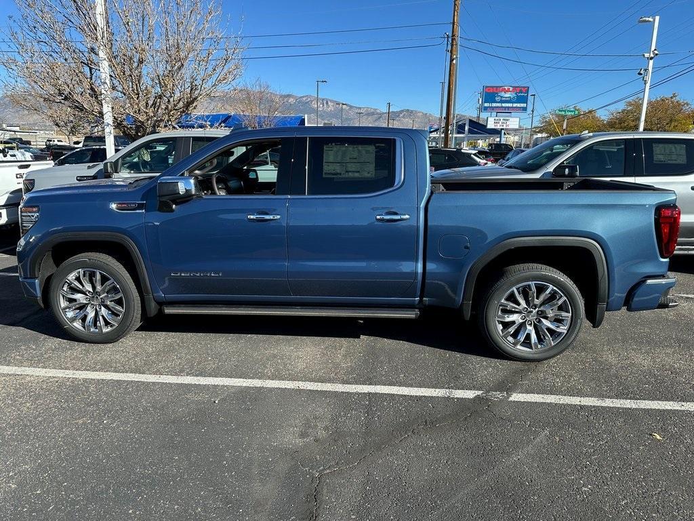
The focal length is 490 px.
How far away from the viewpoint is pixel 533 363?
4.13 m

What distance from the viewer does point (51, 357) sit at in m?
4.16

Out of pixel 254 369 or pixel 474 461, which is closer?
pixel 474 461

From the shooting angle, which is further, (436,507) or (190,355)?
(190,355)

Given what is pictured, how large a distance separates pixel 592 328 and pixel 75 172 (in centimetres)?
869

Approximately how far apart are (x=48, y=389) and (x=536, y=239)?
383 cm

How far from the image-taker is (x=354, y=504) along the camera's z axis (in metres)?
2.51

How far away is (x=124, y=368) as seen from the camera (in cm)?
396

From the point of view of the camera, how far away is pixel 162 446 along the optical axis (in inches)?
117

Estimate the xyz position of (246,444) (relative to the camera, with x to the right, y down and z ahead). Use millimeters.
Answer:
(-610, 1116, 3000)

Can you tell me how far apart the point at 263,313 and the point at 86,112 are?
11039 mm

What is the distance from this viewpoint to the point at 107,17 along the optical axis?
11.6 m

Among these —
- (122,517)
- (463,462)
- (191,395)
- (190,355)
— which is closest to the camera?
(122,517)

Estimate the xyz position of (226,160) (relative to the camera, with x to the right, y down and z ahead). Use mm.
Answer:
(-1209, -1005, 4973)

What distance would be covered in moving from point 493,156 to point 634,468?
3013 centimetres

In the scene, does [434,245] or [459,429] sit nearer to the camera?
[459,429]

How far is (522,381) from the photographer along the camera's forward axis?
12.5 ft

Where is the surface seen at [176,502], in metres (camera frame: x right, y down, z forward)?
(-0.87, 1.23, 2.52)

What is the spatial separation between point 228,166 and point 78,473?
9.99 ft

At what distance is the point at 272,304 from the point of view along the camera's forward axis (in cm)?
426

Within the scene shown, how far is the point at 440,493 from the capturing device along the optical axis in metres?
2.59

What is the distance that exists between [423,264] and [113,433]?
2.50 m

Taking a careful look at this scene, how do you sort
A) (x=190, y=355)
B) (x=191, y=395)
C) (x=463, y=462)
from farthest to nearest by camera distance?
(x=190, y=355) → (x=191, y=395) → (x=463, y=462)
